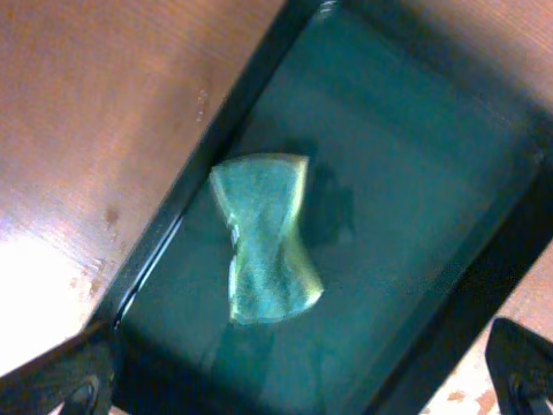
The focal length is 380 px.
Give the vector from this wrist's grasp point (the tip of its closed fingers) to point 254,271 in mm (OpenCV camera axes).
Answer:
(-19, 2, 120)

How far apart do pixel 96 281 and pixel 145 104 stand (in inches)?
4.67

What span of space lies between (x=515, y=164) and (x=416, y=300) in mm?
108

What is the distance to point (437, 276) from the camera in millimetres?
237

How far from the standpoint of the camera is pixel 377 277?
9.43 inches

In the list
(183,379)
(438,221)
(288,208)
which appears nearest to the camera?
(288,208)

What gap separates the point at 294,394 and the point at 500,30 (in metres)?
0.270

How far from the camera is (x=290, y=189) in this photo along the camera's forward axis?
207mm

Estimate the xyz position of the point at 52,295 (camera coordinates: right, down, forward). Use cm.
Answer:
(-14.6, 5.8, 25.5)

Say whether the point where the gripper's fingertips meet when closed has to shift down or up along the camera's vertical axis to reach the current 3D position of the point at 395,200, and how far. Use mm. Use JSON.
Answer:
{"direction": "up", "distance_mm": 39}

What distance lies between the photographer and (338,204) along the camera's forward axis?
0.235 m

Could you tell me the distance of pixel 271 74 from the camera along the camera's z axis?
0.225 meters

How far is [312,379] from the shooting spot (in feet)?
0.825

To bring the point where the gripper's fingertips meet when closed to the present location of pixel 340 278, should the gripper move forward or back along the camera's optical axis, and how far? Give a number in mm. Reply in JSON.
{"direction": "forward", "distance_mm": 146}

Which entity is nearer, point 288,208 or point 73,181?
point 288,208

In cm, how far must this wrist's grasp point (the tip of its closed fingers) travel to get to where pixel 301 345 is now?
16.5

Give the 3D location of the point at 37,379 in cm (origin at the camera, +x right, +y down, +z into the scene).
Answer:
(-4.3, 3.1, 7.1)

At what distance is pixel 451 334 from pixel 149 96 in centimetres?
23.4

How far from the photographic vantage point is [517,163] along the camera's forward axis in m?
0.224

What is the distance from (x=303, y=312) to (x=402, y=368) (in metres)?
0.076

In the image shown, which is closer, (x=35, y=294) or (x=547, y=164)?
(x=547, y=164)

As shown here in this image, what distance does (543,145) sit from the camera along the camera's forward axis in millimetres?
212

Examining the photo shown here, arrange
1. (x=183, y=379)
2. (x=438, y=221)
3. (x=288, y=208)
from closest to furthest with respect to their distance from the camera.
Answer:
(x=288, y=208) → (x=438, y=221) → (x=183, y=379)

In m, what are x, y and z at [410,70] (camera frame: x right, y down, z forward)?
(0.082, -0.083, 0.221)

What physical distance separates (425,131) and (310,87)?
76 mm

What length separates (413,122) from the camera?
0.225 meters

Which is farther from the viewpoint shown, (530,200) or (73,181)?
(73,181)
